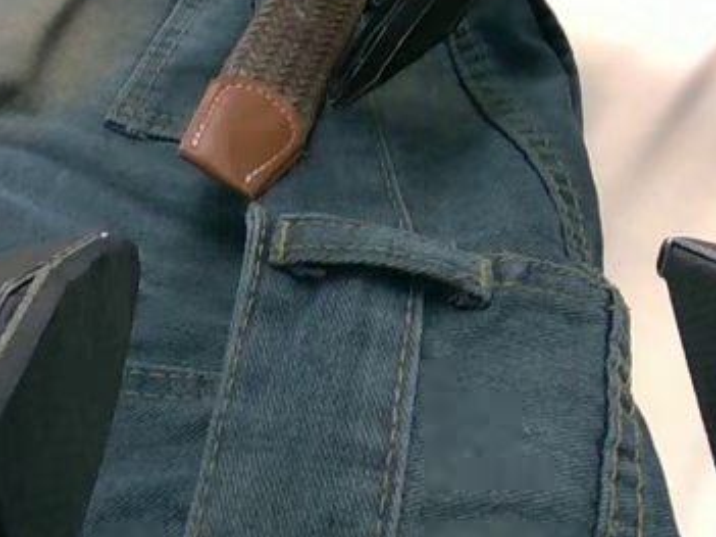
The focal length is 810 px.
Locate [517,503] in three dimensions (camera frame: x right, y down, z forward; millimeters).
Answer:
(36, 53, 186)

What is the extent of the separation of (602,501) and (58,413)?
147mm

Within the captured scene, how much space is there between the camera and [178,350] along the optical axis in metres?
0.206

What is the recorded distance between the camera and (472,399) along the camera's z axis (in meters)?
0.202

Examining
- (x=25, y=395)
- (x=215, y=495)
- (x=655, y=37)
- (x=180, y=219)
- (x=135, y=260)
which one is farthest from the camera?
(x=655, y=37)

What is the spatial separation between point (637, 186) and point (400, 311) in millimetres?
125

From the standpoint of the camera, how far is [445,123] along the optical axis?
0.277 metres

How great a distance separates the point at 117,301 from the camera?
0.093m

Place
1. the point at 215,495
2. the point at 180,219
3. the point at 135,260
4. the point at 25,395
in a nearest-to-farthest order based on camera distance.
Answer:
the point at 25,395, the point at 135,260, the point at 215,495, the point at 180,219

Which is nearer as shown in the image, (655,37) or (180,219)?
(180,219)

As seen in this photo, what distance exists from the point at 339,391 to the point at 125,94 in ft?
0.438

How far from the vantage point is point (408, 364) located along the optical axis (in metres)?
0.206

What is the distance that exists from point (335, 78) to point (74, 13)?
0.365 ft

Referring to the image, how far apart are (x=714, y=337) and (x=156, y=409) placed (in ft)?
0.454

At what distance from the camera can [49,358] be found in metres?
0.072

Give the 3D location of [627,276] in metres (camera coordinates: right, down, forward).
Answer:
(0.086, 0.003, 0.258)

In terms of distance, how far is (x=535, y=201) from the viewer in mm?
257

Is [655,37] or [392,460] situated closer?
[392,460]

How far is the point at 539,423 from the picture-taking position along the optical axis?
199 mm

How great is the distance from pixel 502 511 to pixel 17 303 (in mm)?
139

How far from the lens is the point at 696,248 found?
0.099m

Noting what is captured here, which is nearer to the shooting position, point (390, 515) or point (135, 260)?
point (135, 260)

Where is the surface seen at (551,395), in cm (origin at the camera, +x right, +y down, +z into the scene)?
(4.9, 3.2, 20.4)
